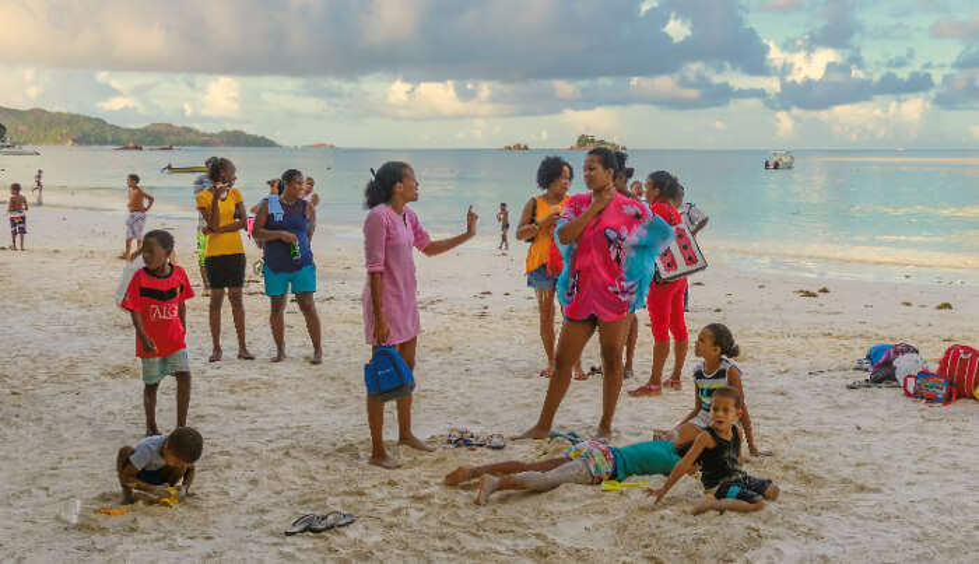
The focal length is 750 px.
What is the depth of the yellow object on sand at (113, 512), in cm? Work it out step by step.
Edges: (98, 511), (127, 511)
Actual size ≈ 15.0 cm
Apparent size = 127 - 98 = 29 px
Distance = focal length * actual size / apparent size = 750 * 15.0 / 29 = 387.9 cm
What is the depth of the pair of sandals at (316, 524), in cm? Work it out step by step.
Edges: (289, 526), (356, 519)
Actual size ≈ 33.1 cm
Apparent size = sqrt((356 - 289)^2 + (526 - 519)^2) = 67 px
Distance = focal length * actual size / apparent size = 750 * 33.1 / 67 = 370.5 cm
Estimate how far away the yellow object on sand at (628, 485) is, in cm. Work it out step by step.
Edges: (600, 486), (649, 486)
Actual size ≈ 27.6 cm
Apparent size = 649 - 600 = 49 px
Distance = focal length * actual size / apparent size = 750 * 27.6 / 49 = 422.4 cm
